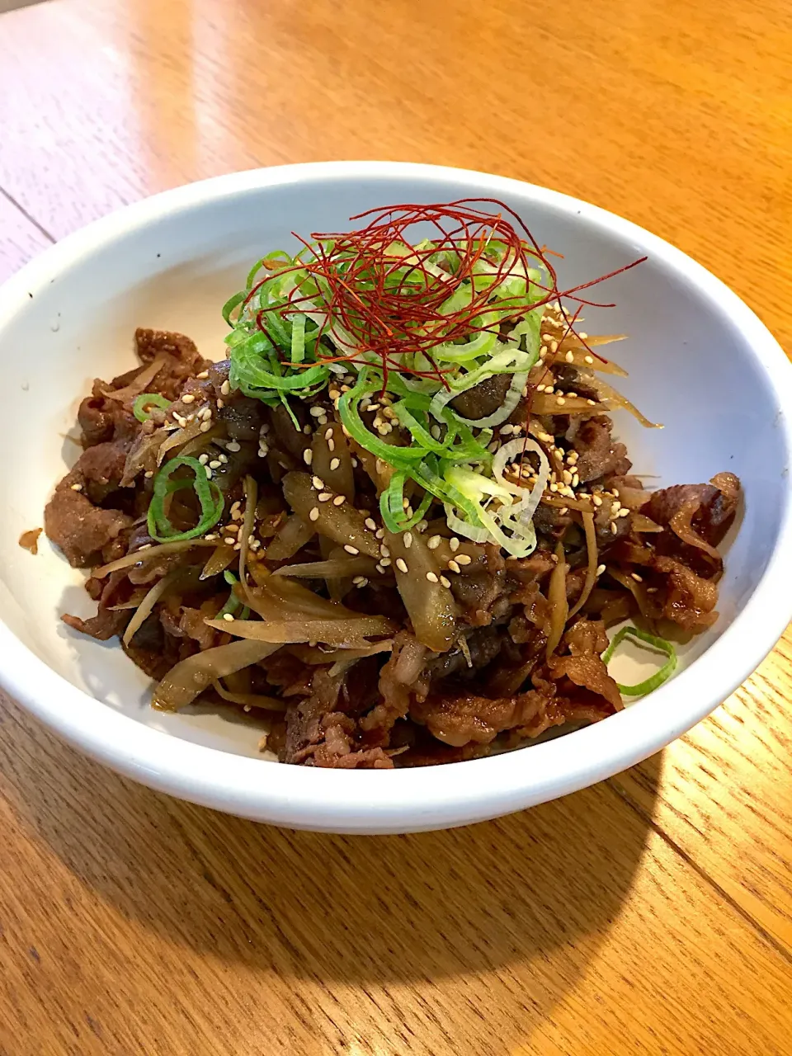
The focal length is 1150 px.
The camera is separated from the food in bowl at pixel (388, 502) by 8 inches.
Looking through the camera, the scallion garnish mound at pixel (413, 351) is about 9 inches away.
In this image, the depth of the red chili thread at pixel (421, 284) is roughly 9 inches.
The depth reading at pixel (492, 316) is 9 inches.
